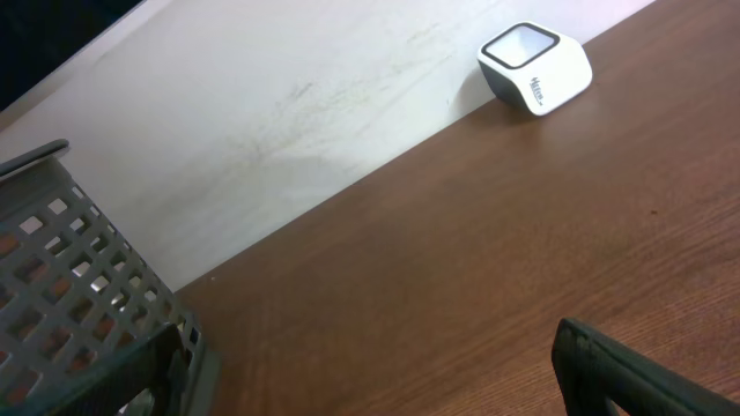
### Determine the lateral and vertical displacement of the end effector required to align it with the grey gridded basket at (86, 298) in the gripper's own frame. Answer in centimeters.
26.2 cm to the left, 15.2 cm down

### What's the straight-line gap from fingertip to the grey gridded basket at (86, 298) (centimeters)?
36.2 cm

